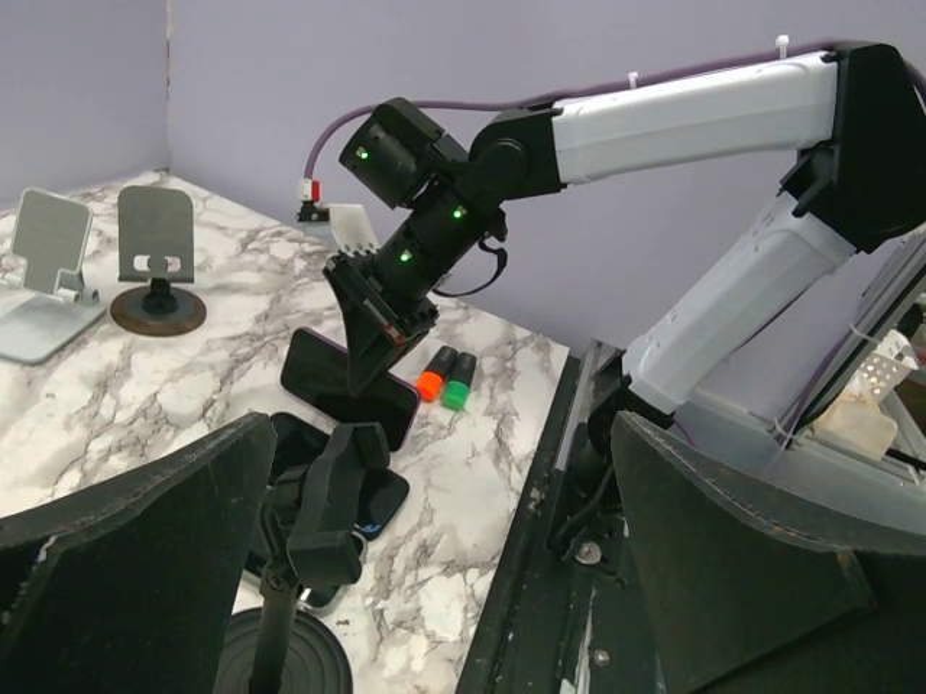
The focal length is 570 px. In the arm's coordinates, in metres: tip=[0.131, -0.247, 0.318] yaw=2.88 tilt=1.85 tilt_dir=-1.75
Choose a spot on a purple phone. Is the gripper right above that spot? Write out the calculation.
Purple phone: pixel (313, 375)
Going straight down, the gripper lands: below the picture
Error right in the picture ≈ -0.075 m
Error up in the picture ≈ 0.344 m
Picture right, in the arm's axes = (cos(yaw), sin(yaw)) = (cos(2.88), sin(2.88)) = (-0.966, 0.259)
Picture up, in the arm's axes = (-sin(yaw), cos(yaw)) = (-0.259, -0.966)
Move = error right × picture right + error up × picture up = -0.075 × (-0.966, 0.259) + 0.344 × (-0.259, -0.966) = (-0.017, -0.352) m
Target = tip + move = (0.131, -0.247) + (-0.017, -0.352) = (0.114, -0.599) m
Distance to move = √((-0.017)² + (-0.352)²) = 0.352 m
Lined up (within 0.02 m)? 0.352 ≥ 0.02, so no
